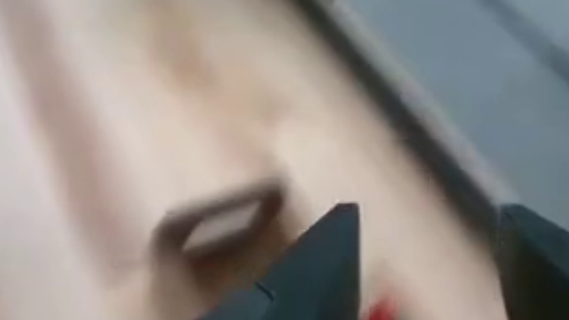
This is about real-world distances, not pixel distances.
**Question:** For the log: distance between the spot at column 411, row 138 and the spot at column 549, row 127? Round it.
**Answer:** Estimated: 60 inches.

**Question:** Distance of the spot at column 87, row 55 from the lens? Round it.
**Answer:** 18 inches or so.

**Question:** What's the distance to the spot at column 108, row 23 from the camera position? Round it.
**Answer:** Looks like 19 inches.

